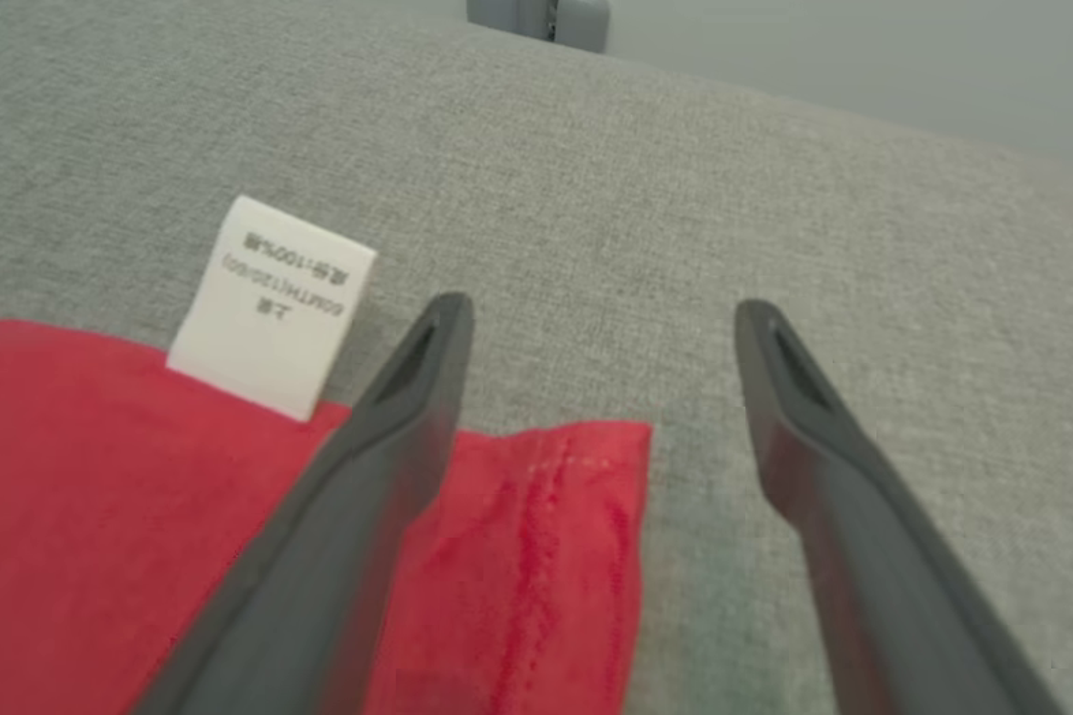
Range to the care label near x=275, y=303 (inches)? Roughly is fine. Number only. 4
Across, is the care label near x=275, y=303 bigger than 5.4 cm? No
